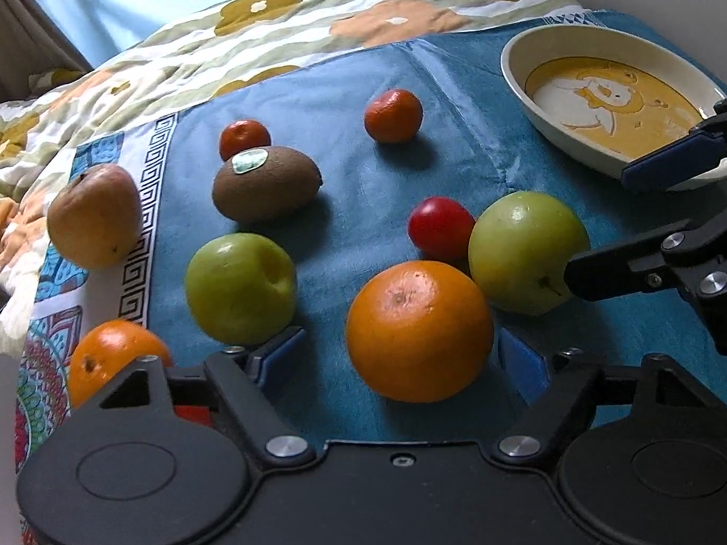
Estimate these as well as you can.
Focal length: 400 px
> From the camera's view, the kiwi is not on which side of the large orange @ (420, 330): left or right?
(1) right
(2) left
1
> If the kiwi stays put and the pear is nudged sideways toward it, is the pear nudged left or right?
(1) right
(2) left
1
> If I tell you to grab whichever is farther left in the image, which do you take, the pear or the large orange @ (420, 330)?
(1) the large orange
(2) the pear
2
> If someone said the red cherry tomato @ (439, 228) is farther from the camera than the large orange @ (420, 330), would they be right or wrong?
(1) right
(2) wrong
1
